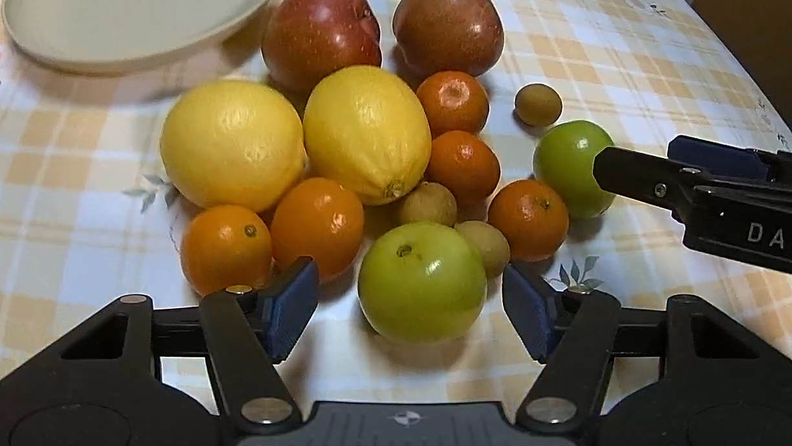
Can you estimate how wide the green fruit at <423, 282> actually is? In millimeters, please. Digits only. 43
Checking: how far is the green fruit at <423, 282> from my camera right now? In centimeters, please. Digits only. 14.7
